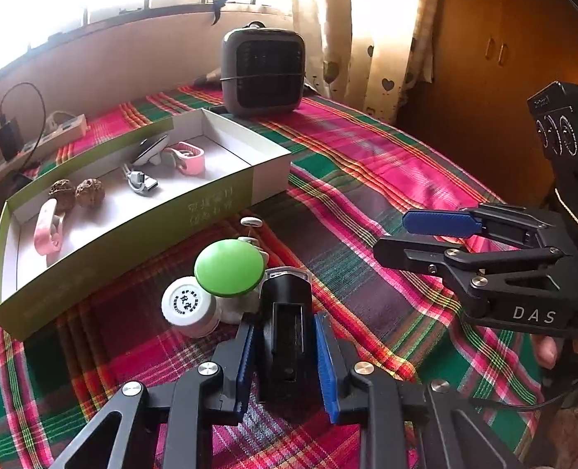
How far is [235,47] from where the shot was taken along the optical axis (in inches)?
9.98

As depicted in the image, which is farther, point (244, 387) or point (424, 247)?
point (424, 247)

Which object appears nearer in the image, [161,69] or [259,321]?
[259,321]

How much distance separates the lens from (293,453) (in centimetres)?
8.0

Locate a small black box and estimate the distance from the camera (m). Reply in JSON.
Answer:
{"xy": [285, 330], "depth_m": 0.105}

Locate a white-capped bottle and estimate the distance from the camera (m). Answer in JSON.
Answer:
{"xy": [190, 306], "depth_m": 0.109}

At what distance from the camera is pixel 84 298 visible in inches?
4.58

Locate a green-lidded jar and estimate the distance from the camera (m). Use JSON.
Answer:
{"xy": [230, 267], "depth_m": 0.114}

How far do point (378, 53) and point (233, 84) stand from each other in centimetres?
69.9

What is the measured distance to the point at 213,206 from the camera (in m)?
0.162

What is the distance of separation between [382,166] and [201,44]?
528 millimetres

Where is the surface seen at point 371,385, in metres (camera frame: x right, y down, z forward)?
(0.026, 0.046, 0.065)

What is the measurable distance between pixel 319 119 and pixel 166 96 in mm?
326

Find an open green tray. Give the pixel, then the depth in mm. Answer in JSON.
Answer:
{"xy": [218, 200], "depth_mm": 162}

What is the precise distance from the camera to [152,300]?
0.416 ft

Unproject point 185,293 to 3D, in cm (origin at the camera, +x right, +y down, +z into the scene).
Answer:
(-5.1, 2.8, 11.4)

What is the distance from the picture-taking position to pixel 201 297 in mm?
112

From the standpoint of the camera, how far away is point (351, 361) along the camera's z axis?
0.081m

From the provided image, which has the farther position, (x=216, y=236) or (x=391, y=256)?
(x=216, y=236)

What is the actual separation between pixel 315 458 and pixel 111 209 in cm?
22.1

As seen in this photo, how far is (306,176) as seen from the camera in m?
0.230
